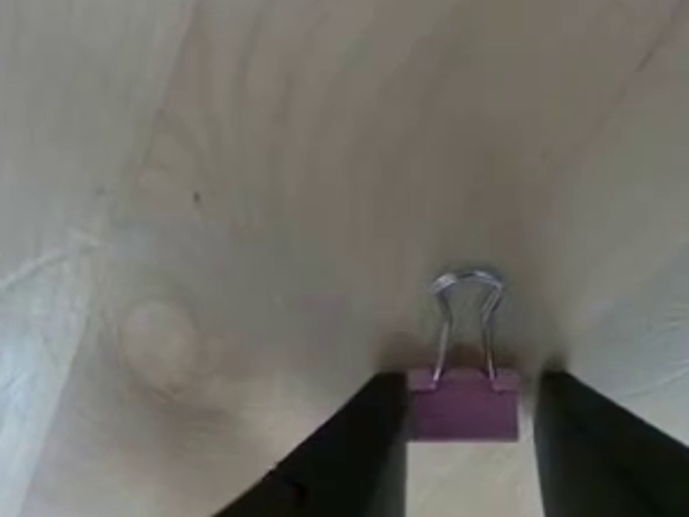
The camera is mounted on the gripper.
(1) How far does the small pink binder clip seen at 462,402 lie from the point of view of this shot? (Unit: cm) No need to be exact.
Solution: 10 centimeters
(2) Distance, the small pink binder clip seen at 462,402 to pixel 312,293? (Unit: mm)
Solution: 25 millimeters
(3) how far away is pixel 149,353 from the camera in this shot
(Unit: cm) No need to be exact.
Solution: 10 centimeters
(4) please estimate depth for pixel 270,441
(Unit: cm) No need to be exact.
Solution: 10 centimeters
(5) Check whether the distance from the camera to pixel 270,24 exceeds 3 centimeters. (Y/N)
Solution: Y
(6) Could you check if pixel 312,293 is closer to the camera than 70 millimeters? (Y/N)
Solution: N
